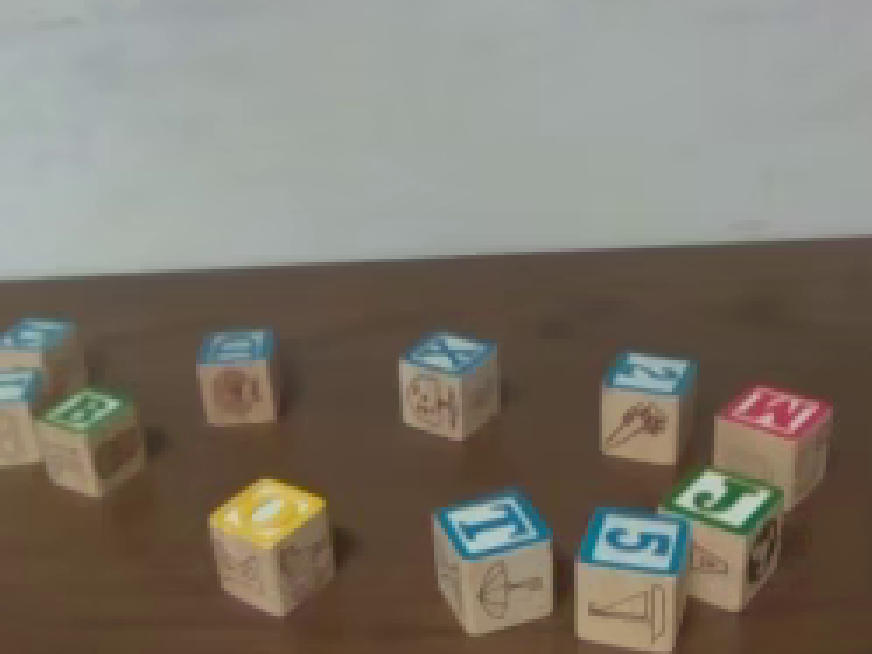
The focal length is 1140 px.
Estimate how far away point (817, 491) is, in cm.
40.9
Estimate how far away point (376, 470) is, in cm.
44.9
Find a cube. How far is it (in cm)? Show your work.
Location: (632, 557)
Opposite edges: (622, 644), (639, 513)
Span in the image = √((639 − 622)² + (644 − 513)²) = 132 px
Physical span ≈ 4.1 cm
Depth = focal length × physical span ÷ span in the image = 1140 × 4.1 ÷ 132 = 35.4 cm
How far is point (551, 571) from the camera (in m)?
0.355
